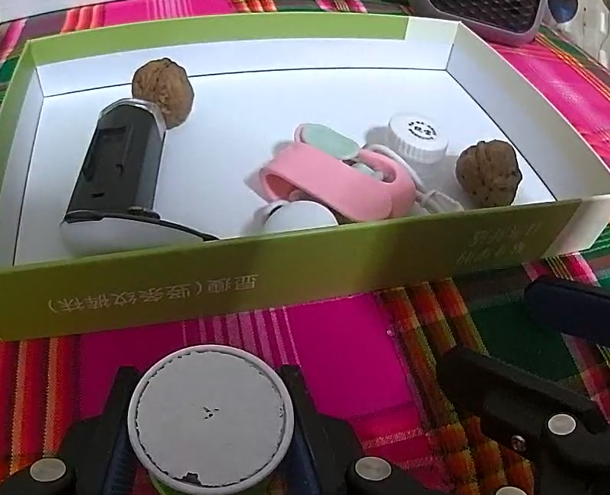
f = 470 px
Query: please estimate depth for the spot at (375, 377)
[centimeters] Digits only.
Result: 13.7
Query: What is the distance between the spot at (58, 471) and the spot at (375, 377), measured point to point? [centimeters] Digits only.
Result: 9.4
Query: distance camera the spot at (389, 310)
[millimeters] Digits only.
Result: 154
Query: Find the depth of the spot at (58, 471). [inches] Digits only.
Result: 2.7
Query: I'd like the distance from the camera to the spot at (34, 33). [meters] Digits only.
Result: 0.273
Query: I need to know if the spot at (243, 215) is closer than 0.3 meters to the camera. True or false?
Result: true
